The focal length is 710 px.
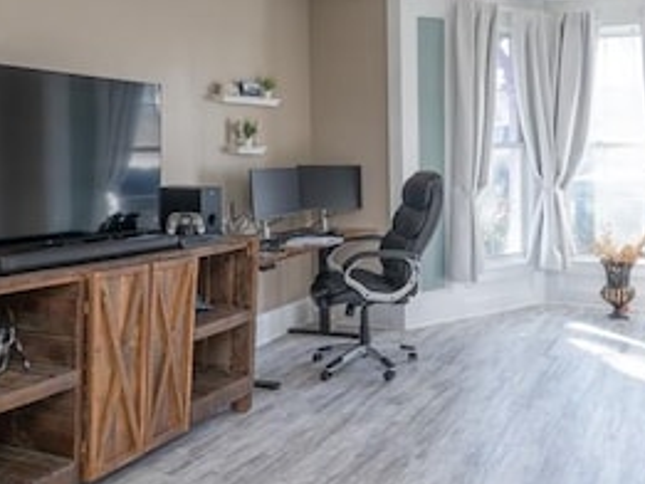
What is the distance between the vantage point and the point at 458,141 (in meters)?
5.37

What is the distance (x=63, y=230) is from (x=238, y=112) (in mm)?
1850

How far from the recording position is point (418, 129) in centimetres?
523

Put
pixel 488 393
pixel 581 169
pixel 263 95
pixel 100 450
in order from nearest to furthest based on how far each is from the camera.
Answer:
1. pixel 100 450
2. pixel 488 393
3. pixel 263 95
4. pixel 581 169

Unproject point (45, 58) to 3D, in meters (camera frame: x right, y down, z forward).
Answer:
(-1.26, -0.87, 3.36)

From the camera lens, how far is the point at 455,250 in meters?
5.42

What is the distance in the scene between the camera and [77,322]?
2.88 m

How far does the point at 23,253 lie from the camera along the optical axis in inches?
110

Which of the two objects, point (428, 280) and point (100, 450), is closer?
point (100, 450)

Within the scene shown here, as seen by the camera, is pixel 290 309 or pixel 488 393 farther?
pixel 290 309

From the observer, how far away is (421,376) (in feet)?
14.0

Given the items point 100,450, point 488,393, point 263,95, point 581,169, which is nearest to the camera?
point 100,450

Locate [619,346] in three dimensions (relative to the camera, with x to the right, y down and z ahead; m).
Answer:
(1.98, 0.68, 4.66)

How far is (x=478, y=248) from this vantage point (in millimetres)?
5430

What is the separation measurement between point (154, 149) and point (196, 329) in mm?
887

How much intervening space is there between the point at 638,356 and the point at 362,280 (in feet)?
6.00

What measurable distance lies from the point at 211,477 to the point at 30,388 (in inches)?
33.0

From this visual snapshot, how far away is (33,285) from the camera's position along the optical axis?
105 inches

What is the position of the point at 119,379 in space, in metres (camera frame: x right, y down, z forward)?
(-0.77, 0.51, 3.02)

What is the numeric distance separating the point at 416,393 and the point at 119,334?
5.60ft

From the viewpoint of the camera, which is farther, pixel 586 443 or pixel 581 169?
pixel 581 169

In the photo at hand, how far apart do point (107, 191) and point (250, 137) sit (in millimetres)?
1576

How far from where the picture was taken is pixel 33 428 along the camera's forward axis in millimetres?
3048
